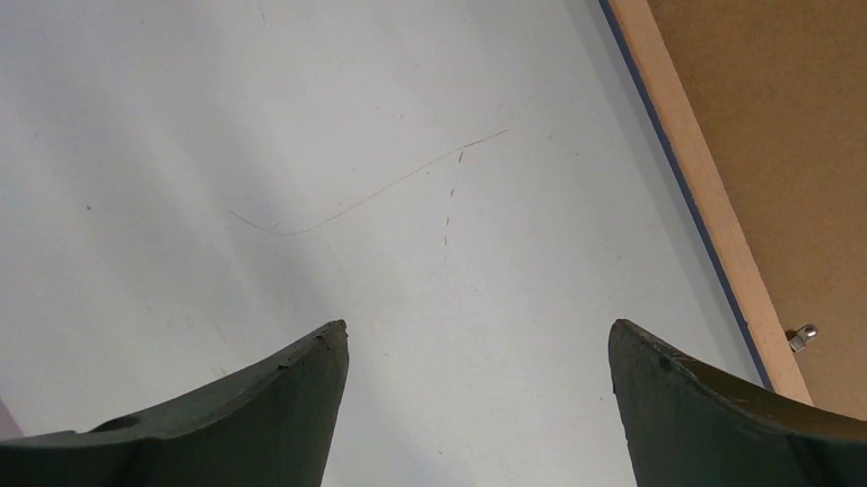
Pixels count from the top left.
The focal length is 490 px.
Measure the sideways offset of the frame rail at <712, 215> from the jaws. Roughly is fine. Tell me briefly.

4 inches right, approximately.

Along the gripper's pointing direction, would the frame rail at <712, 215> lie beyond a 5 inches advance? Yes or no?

No.

